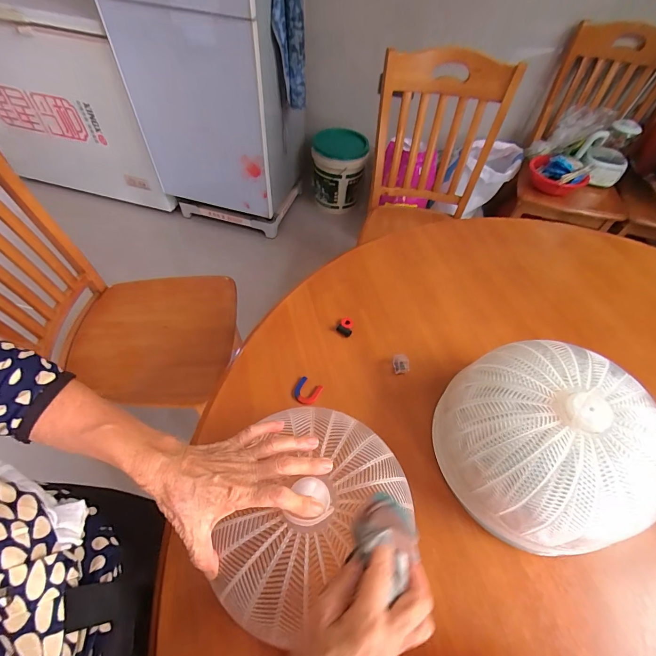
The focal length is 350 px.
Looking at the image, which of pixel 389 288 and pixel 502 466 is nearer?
pixel 502 466

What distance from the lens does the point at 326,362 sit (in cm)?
55.5

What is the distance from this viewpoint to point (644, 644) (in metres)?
0.38

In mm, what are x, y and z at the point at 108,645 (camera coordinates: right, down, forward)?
(-195, 282, 308)

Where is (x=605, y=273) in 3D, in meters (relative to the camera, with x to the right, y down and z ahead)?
(0.564, -0.112, 0.706)

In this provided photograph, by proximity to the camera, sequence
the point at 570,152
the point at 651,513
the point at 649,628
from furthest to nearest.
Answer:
the point at 570,152 > the point at 649,628 > the point at 651,513

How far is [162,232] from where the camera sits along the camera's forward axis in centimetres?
198.0

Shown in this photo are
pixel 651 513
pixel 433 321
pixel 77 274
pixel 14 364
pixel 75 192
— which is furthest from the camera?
pixel 75 192

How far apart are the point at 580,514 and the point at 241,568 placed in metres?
0.33

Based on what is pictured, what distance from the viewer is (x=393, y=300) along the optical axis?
644mm

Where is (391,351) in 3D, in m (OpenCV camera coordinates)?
(0.107, 0.040, 0.583)

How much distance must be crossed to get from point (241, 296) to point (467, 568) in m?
1.82

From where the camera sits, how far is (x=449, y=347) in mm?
594

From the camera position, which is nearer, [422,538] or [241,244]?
[422,538]

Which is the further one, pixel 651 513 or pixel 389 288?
pixel 389 288

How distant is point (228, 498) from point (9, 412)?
19.0 centimetres

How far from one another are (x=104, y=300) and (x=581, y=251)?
47.82 inches

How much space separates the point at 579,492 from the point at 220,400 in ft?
1.46

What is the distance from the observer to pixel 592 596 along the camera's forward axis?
0.40m

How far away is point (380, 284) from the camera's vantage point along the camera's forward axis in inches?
26.03

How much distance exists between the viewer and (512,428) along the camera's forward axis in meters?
0.38

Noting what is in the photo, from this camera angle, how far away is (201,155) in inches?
61.68

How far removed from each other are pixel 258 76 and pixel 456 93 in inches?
25.84
